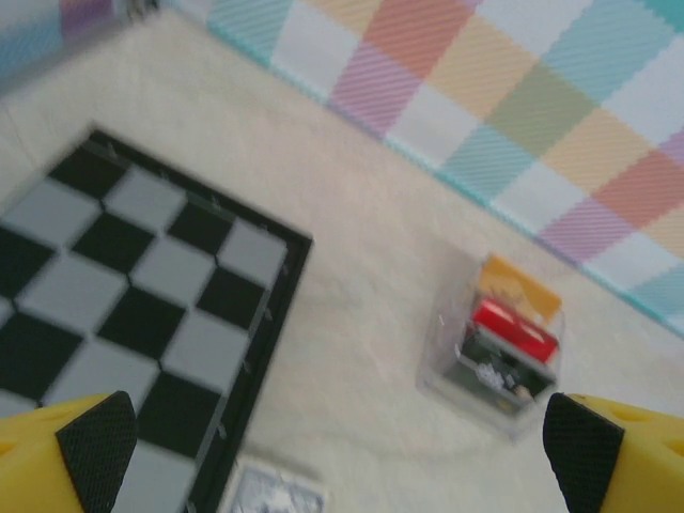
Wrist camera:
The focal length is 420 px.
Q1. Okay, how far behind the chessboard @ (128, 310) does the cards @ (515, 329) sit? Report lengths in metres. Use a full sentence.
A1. Depth-wise, the cards @ (515, 329) exceeds the chessboard @ (128, 310) by 0.124 meters.

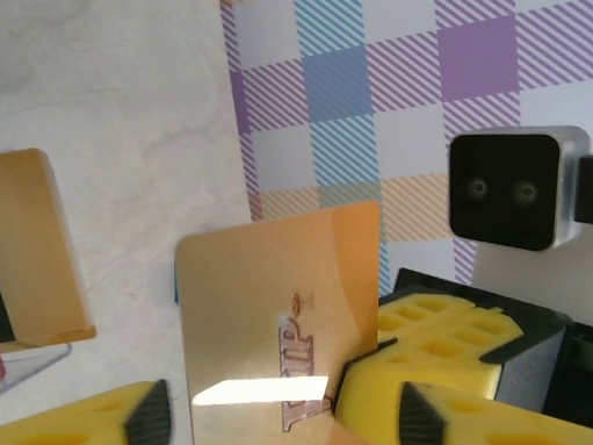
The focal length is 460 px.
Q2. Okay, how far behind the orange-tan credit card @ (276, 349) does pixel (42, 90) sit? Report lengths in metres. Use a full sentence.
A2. Depth-wise, pixel (42, 90) exceeds the orange-tan credit card @ (276, 349) by 0.193 meters.

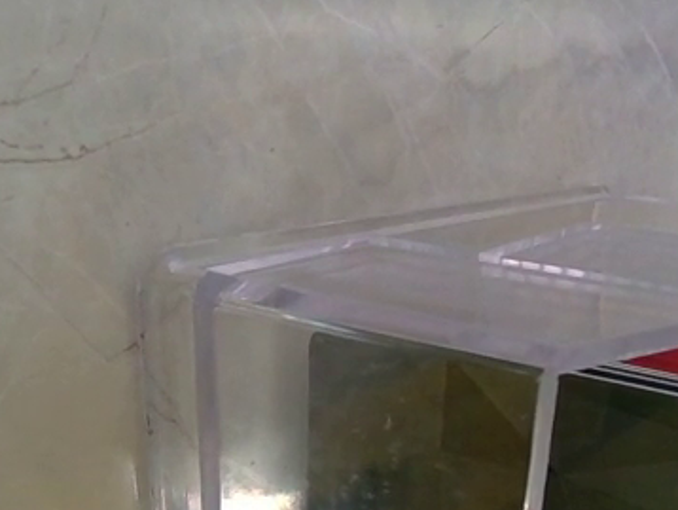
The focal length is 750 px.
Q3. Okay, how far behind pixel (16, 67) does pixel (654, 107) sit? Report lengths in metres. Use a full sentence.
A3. Depth-wise, pixel (654, 107) exceeds pixel (16, 67) by 0.075 meters.

